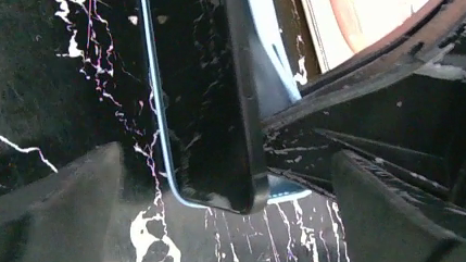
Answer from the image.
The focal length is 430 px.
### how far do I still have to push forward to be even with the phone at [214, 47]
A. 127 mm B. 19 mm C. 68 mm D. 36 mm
D

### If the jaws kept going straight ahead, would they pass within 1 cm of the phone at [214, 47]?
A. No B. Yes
A

